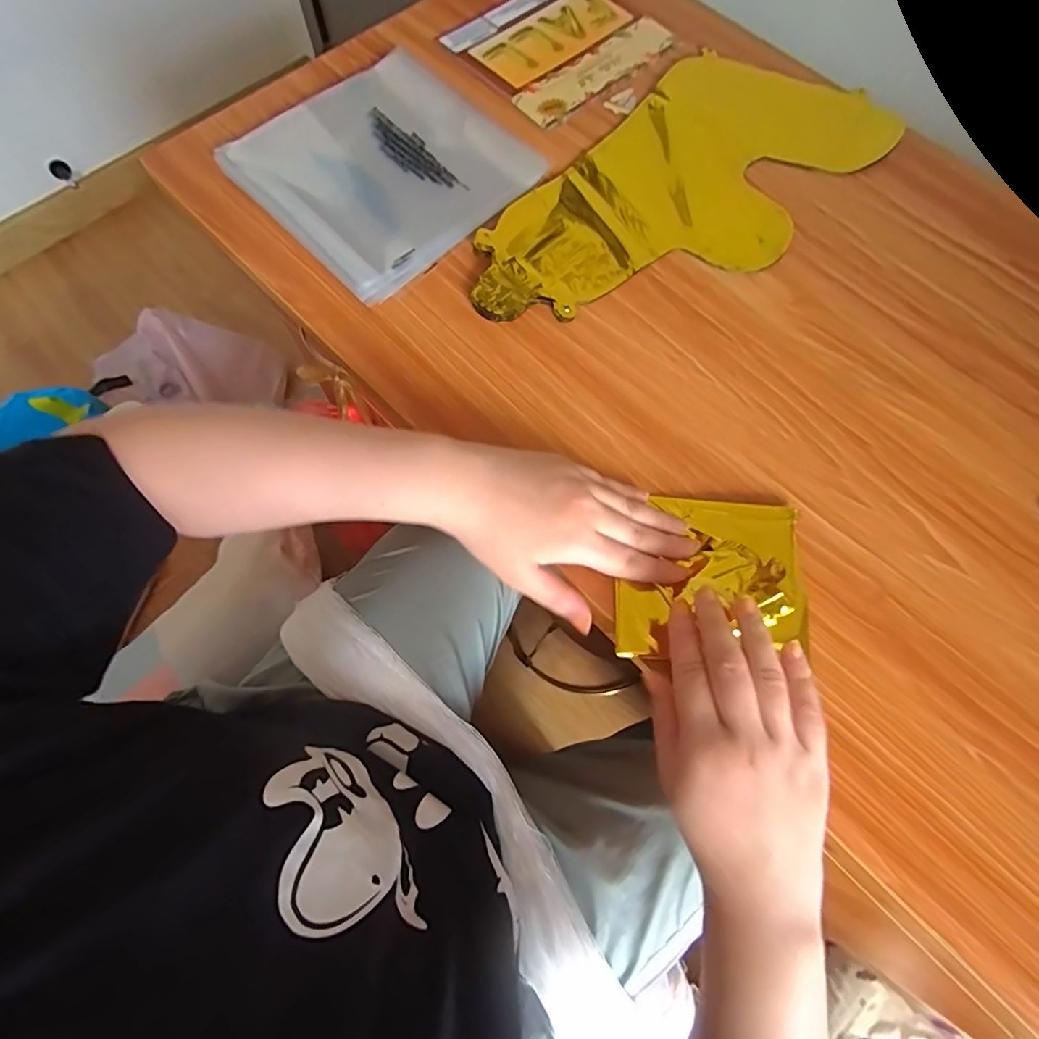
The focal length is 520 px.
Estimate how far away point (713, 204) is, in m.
0.444
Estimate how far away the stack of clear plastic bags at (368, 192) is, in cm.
45.1
